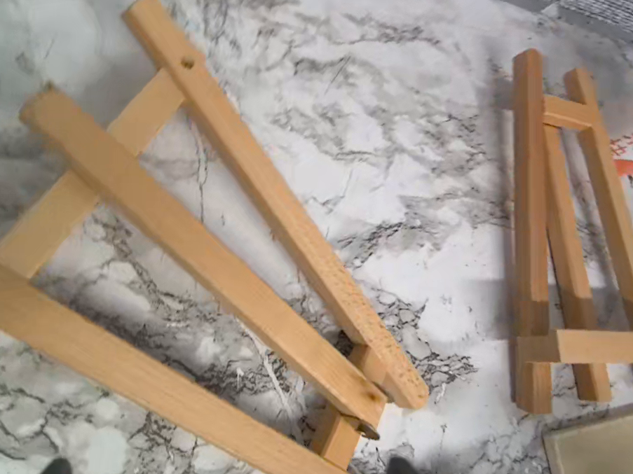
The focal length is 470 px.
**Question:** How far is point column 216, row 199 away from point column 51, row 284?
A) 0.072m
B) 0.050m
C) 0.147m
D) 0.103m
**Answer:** D) 0.103m

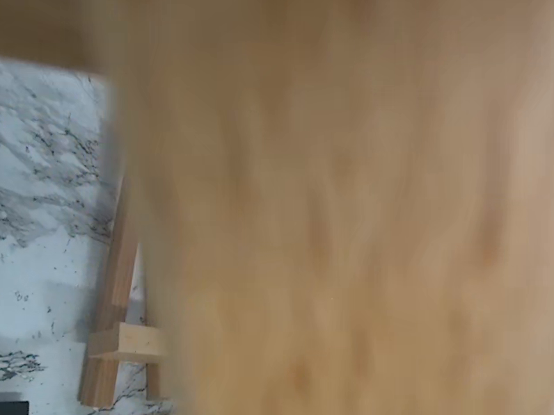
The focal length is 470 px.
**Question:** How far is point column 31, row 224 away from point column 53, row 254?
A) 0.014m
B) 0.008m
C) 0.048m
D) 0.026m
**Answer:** D) 0.026m

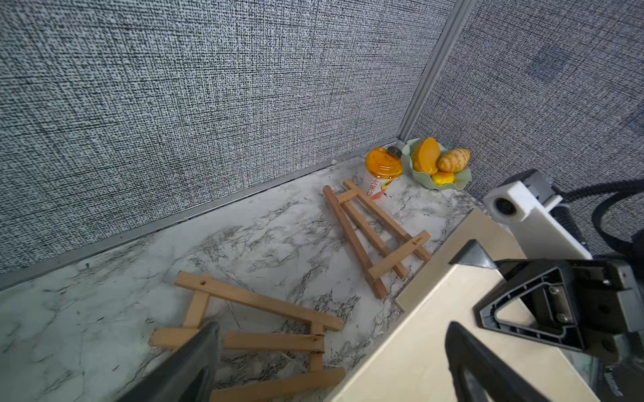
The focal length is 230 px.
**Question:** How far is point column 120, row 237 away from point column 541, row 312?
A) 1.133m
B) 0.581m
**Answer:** B) 0.581m

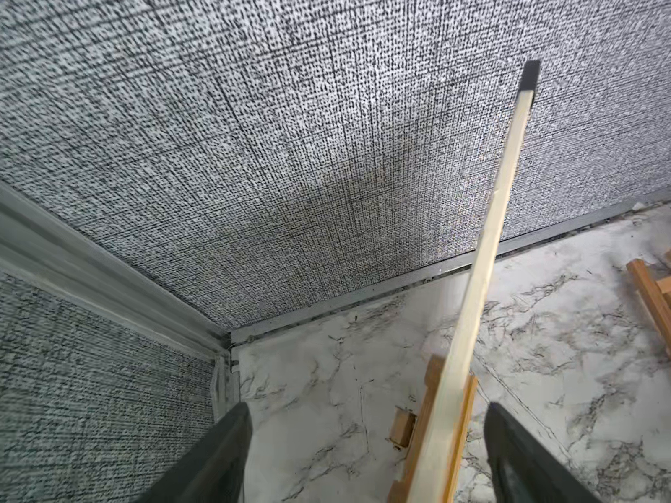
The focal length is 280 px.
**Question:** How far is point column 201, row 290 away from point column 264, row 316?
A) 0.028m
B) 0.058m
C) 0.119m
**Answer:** C) 0.119m

